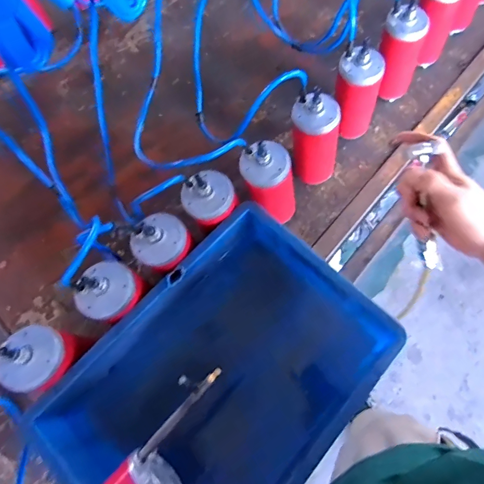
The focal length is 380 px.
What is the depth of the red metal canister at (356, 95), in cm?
67.7
